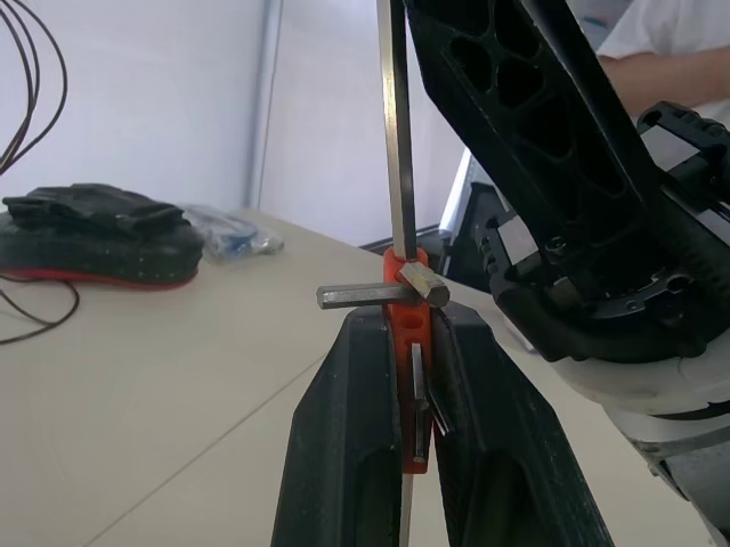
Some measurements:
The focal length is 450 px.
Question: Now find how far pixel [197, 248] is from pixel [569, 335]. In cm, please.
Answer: Around 54.0 cm, point to point.

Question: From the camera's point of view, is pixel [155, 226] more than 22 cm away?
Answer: yes

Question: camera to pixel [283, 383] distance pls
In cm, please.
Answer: Maybe 41.8 cm.

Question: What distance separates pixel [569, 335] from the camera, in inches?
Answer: The camera is 4.5 in from pixel [569, 335].

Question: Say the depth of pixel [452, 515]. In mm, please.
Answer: It's about 69 mm away.

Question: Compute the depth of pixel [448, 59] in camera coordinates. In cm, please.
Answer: About 7.5 cm from the camera.

